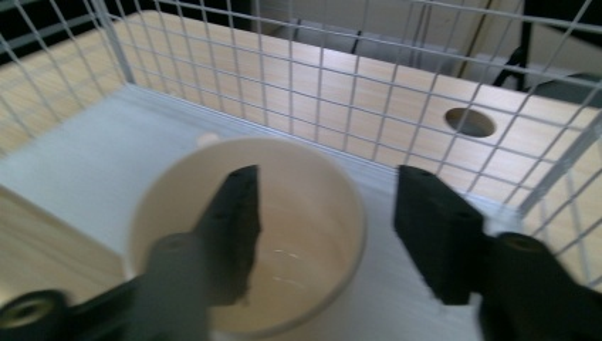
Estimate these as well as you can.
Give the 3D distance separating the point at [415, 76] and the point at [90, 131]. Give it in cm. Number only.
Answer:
36.4
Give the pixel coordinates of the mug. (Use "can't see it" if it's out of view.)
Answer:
[298, 249]
